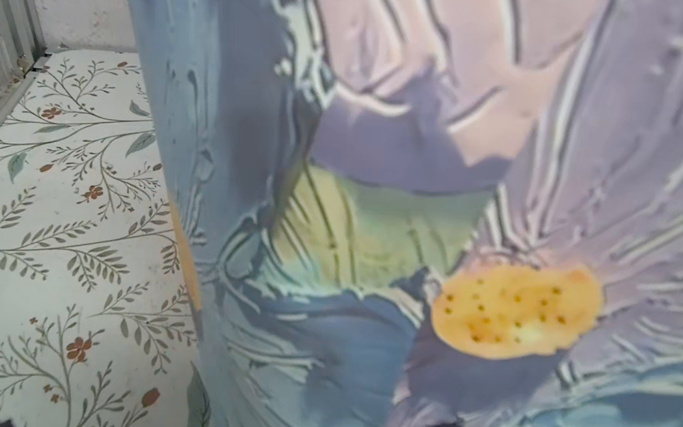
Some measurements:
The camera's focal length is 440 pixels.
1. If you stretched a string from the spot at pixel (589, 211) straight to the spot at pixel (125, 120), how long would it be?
341 mm
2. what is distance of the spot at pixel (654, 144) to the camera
75 mm
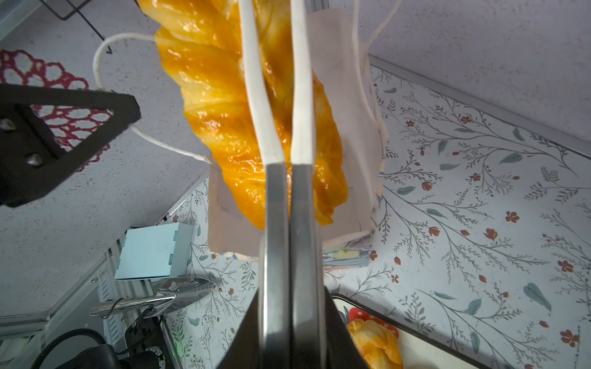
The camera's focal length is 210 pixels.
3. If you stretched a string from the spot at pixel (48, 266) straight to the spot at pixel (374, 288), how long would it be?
705 mm
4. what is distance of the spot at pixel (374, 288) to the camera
332 mm
